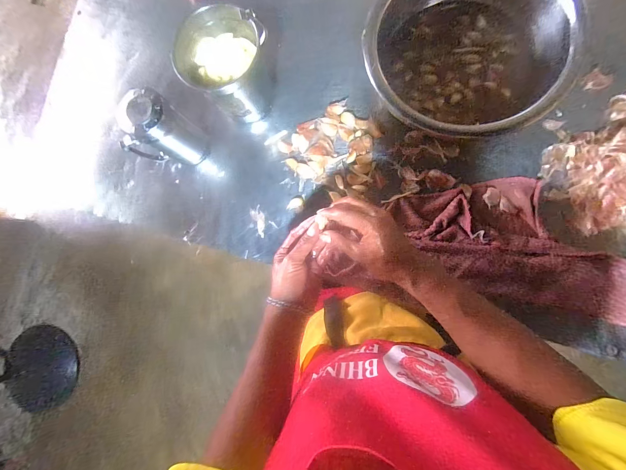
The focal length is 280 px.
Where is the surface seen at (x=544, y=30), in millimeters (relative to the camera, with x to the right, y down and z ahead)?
(333, -295, 410)

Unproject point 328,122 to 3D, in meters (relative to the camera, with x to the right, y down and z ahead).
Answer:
(0.029, -0.201, 0.508)

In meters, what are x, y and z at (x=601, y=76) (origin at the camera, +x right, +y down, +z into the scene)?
(0.468, -0.257, 0.462)

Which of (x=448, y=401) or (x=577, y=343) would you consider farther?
(x=577, y=343)

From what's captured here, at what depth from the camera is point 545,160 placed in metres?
0.467

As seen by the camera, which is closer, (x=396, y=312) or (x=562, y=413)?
(x=562, y=413)

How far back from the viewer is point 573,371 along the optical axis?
0.308 m

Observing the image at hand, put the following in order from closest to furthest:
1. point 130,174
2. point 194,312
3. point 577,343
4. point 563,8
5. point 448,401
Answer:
1. point 448,401
2. point 563,8
3. point 577,343
4. point 130,174
5. point 194,312

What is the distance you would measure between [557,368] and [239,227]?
490 mm

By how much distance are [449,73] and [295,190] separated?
32.4 centimetres

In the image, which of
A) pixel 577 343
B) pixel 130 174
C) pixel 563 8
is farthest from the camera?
pixel 130 174

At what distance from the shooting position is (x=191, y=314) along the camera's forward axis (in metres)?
1.411

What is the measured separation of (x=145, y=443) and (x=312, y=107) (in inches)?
61.57

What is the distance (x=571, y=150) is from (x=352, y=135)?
35.0 cm

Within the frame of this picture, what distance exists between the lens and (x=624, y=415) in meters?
0.249

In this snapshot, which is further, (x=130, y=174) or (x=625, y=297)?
(x=130, y=174)

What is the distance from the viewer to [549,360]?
31.3 cm

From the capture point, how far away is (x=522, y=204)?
0.456m

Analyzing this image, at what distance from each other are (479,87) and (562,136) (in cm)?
16.1

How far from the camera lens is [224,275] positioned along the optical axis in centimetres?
143.8

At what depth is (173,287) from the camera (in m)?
1.378

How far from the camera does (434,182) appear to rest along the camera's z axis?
479mm

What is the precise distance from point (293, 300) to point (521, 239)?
375 mm
